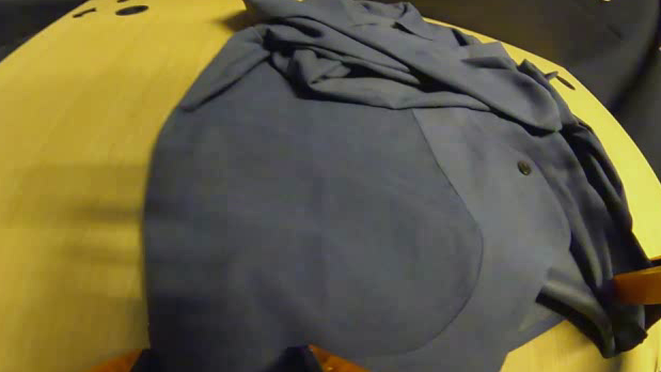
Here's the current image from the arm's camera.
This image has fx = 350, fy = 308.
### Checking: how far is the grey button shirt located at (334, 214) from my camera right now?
0.186 m

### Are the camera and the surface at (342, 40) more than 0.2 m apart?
yes

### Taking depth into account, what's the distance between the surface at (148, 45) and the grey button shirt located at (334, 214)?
0.299 m

